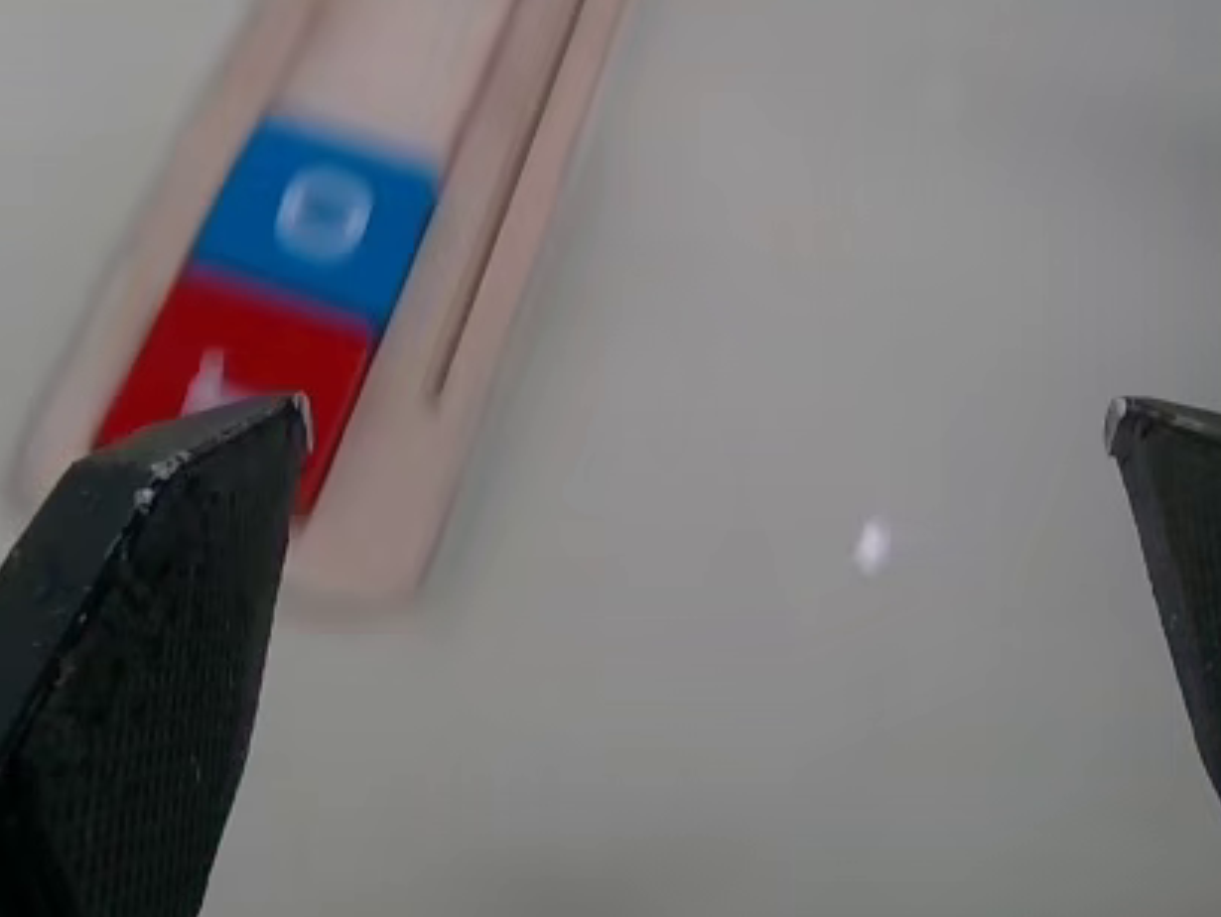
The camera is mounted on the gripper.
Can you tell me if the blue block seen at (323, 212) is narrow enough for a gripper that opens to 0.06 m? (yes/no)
Yes
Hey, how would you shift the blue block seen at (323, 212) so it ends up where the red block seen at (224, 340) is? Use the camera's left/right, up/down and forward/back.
Left: 0.011 m; down: 0.020 m; back: 0.013 m
